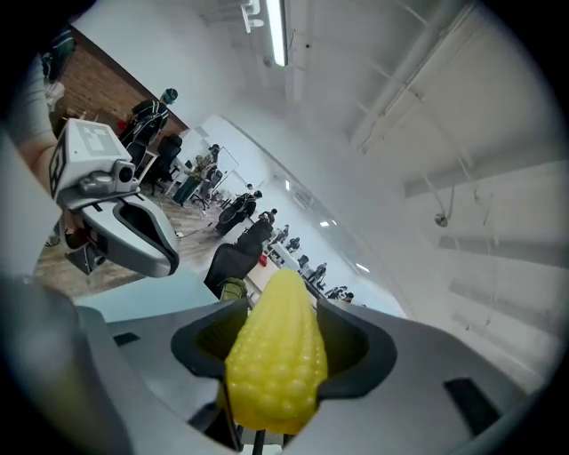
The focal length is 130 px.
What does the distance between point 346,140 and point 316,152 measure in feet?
2.060

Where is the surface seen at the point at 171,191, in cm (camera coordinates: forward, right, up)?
(259.6, -274.0, 97.8)

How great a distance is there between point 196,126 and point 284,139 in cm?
196.6

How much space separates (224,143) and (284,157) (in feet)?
7.021

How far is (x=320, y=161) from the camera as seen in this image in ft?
7.050

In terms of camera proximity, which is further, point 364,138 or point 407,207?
point 407,207

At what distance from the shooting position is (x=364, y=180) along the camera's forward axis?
210.8 centimetres

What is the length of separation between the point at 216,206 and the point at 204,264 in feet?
10.346

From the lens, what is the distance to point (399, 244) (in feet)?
7.101

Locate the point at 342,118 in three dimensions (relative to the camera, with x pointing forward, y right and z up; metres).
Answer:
(1.786, 0.979, 1.934)

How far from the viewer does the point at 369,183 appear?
210.5 cm

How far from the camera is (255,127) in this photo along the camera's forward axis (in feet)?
7.221

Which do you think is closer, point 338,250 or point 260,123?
point 260,123

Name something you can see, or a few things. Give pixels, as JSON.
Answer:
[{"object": "corn cob", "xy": [276, 356]}]

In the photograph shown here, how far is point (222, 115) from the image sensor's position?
2.242 meters

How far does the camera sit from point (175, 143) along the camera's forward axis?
201.4cm

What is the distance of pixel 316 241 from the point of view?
5440 mm

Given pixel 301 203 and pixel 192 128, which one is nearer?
pixel 192 128
